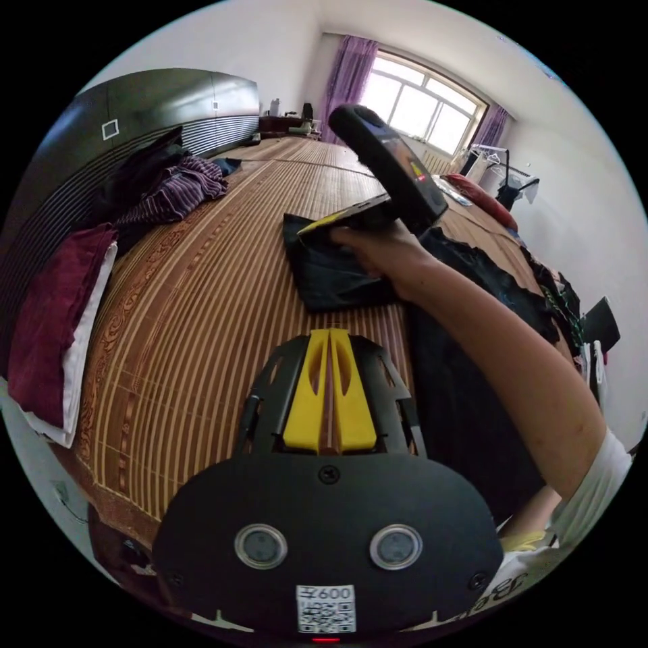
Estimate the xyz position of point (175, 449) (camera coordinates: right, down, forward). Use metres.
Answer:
(-0.169, 0.132, 0.143)

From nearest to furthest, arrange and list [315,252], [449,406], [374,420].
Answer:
[374,420], [449,406], [315,252]

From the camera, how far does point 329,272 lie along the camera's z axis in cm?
31.4

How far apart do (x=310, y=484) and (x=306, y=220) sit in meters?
0.440

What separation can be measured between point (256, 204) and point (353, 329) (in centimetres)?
40.4

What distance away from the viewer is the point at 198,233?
30.3cm

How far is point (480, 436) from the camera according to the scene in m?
0.219

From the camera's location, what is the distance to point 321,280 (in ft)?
0.990

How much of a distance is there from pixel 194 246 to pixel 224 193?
0.245 meters

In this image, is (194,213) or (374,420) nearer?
(374,420)

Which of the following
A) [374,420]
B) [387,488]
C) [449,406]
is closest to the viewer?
[387,488]

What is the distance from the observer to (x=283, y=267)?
1.001 ft

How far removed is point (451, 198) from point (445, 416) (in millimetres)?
1479

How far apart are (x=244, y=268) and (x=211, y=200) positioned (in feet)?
1.020

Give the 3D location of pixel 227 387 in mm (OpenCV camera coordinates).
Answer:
(-115, 66, 195)

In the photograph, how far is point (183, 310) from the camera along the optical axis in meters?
0.227

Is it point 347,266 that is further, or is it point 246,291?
point 347,266

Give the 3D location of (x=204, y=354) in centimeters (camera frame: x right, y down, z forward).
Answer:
(-15.4, 2.9, 20.7)

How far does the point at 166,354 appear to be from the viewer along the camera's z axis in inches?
7.60

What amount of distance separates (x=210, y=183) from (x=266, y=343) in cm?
51.3

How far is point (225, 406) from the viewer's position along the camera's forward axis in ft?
0.605

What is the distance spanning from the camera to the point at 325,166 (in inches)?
26.06

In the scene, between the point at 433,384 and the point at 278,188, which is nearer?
the point at 433,384
